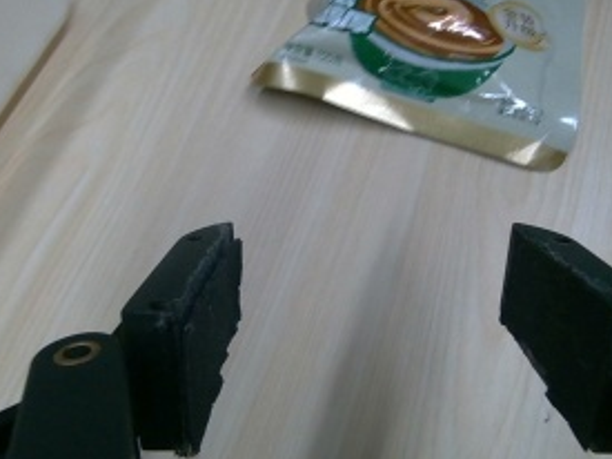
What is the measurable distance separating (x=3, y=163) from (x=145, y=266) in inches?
3.00

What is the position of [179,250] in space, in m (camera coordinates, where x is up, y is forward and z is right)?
(-0.004, 0.090, -0.023)

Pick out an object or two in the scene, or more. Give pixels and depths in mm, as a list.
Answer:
- packet (437, 36): 186 mm

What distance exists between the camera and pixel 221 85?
20.4 centimetres

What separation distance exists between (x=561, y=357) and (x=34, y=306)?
0.532 ft

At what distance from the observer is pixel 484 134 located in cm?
18.3

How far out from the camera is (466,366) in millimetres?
152

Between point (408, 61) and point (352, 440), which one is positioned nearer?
point (352, 440)

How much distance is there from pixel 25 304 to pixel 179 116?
0.292 ft

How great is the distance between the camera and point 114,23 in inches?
8.77

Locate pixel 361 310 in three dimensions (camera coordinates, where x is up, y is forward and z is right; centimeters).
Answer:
(-2.7, 16.2, 1.9)

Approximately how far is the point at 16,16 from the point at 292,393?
0.173 m

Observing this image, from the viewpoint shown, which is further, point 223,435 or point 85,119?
point 85,119

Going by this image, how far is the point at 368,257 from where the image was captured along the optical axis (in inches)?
6.67

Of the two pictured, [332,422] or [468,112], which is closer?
[332,422]

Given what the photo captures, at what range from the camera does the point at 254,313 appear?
163 mm

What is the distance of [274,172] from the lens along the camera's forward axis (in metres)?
0.186

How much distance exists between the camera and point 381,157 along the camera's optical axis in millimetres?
186
